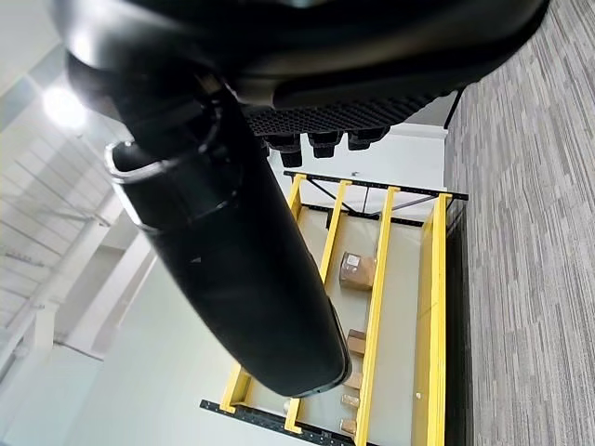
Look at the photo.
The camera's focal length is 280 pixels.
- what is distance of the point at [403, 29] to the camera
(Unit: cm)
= 4.6
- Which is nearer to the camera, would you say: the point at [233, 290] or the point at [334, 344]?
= point at [233, 290]
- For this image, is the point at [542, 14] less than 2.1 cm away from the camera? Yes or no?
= no
